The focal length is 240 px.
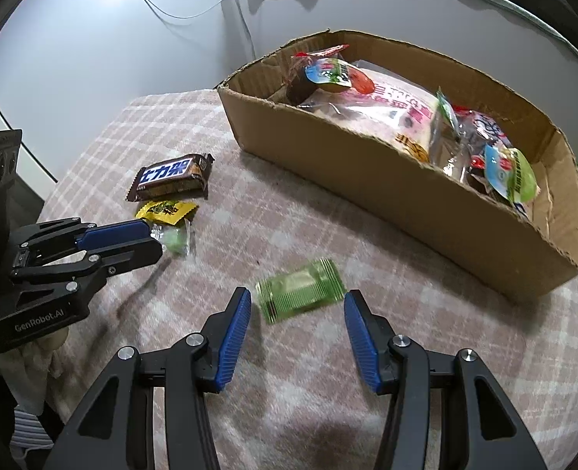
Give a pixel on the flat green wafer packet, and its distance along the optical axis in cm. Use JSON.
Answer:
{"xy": [300, 290], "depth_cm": 12.7}

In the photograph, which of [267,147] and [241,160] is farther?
[241,160]

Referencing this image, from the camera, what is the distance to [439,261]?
4.88 inches

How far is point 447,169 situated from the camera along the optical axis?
14.8 cm

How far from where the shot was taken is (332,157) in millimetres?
122

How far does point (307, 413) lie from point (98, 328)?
16.1cm

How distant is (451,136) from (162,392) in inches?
10.74

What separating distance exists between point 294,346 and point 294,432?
0.161ft

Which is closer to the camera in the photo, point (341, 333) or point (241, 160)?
point (341, 333)

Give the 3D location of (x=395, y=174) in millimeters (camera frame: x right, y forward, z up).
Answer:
(48, 99, 27)

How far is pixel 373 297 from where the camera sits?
0.12m

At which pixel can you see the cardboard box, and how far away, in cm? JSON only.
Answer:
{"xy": [391, 190], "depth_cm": 11.1}

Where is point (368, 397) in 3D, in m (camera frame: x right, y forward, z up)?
(0.040, 0.097, -0.083)

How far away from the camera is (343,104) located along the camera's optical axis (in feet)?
0.45

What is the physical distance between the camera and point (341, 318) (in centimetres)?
12.0

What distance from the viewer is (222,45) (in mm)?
489

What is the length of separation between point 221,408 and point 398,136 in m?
0.18

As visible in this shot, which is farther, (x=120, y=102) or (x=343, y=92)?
(x=120, y=102)

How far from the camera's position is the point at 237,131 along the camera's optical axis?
166 mm
